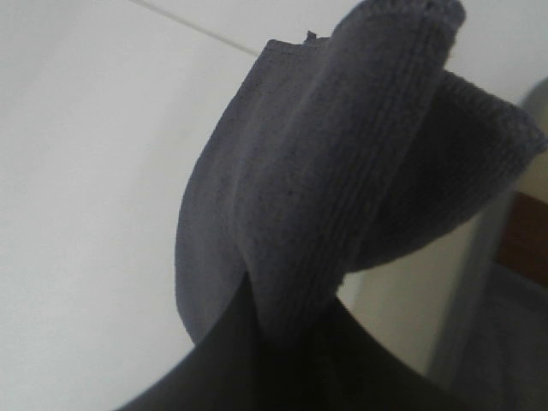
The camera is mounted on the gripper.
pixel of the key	not in the image
